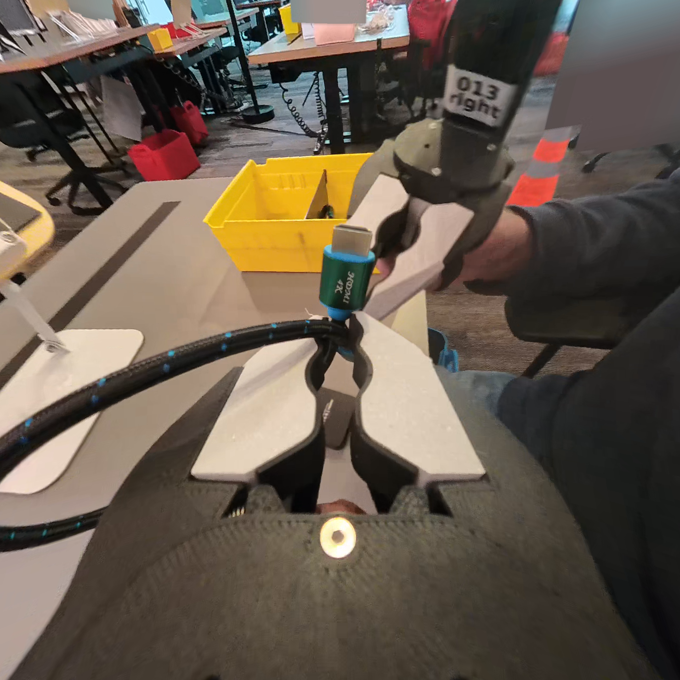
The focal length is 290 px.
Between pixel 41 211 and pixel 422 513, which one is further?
pixel 41 211

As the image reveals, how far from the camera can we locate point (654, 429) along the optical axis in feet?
0.63

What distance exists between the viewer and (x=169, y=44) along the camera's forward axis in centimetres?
238.9

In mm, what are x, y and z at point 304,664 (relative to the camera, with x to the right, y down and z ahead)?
(-5, 42, 37)

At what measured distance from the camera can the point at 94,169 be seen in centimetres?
245.3

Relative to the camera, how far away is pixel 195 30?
2683mm

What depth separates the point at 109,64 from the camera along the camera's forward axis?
1.83m

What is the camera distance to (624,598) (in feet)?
0.59

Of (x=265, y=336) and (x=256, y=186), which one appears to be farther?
(x=256, y=186)

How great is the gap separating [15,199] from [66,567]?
0.40 metres

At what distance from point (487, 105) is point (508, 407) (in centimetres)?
29.3

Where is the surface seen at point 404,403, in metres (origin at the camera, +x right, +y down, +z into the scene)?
(0.018, 0.018, 0.080)

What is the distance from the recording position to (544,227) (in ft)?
0.83

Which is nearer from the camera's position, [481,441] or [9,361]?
[481,441]

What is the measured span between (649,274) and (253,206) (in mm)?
563

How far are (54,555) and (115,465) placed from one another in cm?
8.3

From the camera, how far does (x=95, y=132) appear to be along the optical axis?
3367 millimetres
